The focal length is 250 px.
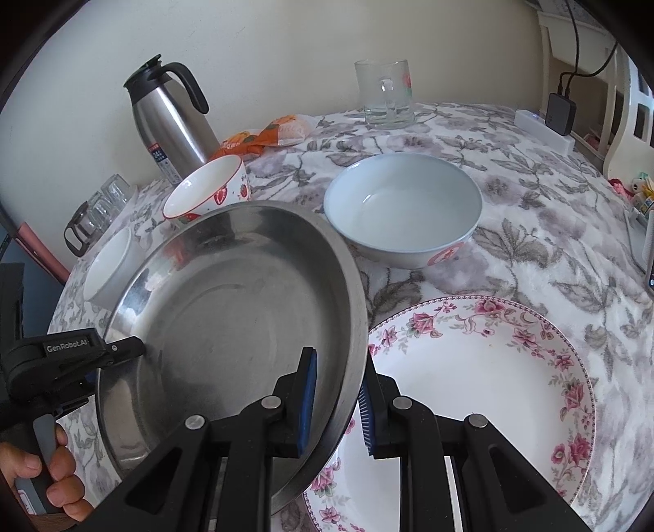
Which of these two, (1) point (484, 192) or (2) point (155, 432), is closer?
(2) point (155, 432)

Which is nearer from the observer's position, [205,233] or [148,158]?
[205,233]

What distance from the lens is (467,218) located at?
14.7cm

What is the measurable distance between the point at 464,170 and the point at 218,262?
263 mm

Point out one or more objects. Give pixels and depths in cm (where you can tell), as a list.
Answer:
- steel thermos (167,119): 28.6 cm
- white square bowl (108,269)
- large steel plate (229,323): 17.1 cm
- glass mug (386,94)
- floral plate (490,388): 12.5 cm
- strawberry bowl (208,188): 29.5 cm

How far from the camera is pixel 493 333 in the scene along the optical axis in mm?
136

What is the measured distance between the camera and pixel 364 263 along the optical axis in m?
0.200

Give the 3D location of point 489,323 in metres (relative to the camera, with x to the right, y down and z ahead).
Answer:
(0.100, 0.022, 0.135)

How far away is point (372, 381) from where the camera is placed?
0.091 meters

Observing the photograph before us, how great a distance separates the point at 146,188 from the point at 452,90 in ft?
2.596

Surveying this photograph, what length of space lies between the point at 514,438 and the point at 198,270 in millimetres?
274

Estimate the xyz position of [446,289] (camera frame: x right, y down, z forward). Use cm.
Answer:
(8.4, 0.1, 17.0)

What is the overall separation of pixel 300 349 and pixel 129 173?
0.789 m

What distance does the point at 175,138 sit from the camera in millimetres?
314

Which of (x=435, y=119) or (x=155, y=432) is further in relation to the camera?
(x=435, y=119)

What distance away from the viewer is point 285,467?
0.107 metres

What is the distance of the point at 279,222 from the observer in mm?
174

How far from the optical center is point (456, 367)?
0.452ft
